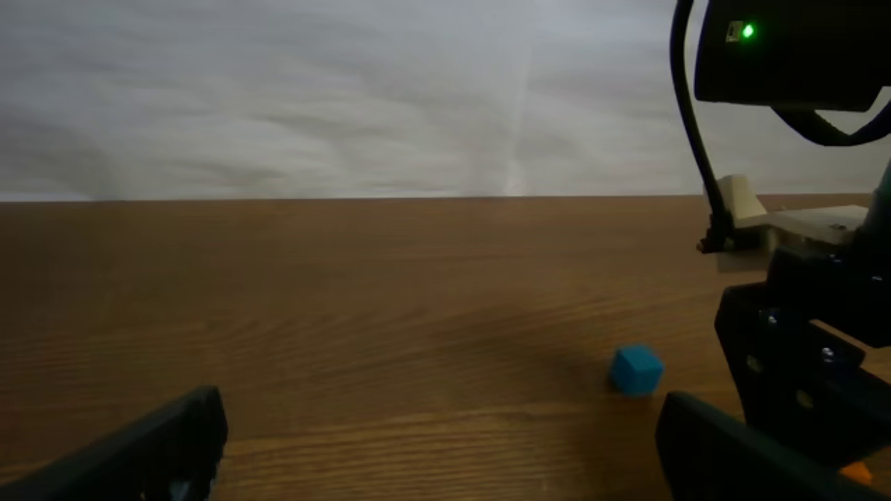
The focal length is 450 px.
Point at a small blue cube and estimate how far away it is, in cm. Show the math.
Pixel: (634, 369)
Opposite edges: (627, 396), (644, 346)
Size in pixels = sqrt((644 - 627)^2 + (396 - 346)^2) = 53 px
Physical size ≈ 4.2 cm
Distance = focal length * physical size / size in pixels = 450 * 4.2 / 53 = 35.7 cm
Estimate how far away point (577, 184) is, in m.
0.688
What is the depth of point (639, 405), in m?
0.340
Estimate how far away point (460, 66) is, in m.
0.568
